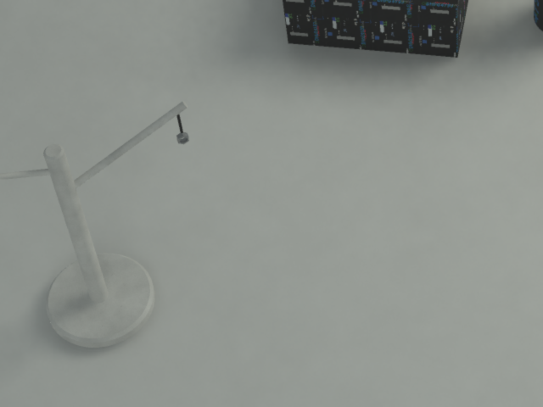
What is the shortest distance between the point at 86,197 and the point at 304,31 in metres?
0.294

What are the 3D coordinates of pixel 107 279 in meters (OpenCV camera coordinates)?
(-0.156, 0.072, 1.558)

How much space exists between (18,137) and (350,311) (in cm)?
41.6

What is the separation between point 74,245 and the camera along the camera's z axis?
1475 millimetres

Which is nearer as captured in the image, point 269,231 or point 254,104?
point 269,231

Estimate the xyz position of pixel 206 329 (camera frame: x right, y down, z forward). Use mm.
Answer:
(-61, 118, 1528)

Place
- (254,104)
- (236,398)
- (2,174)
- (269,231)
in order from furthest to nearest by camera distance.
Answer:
(254,104)
(269,231)
(236,398)
(2,174)

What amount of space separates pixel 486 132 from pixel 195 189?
0.297 metres

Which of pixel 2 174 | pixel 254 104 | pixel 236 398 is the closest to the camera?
pixel 2 174

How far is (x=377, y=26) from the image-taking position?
1696 mm

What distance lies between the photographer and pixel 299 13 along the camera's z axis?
1.704 meters

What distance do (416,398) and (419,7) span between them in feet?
1.395

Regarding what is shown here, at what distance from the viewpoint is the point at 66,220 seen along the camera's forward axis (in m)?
1.444

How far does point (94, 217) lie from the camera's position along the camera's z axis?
1624 millimetres

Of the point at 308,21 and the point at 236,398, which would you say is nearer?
the point at 236,398

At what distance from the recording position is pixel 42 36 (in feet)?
5.868

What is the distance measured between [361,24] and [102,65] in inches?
11.11

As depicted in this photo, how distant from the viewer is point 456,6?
1652mm

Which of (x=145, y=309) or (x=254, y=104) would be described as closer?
(x=145, y=309)

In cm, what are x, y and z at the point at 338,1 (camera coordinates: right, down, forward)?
(6.8, -20.7, 167.8)

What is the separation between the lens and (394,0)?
166.6cm

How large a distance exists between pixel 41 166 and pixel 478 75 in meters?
0.458

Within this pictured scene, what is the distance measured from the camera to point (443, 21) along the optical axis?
1670 millimetres
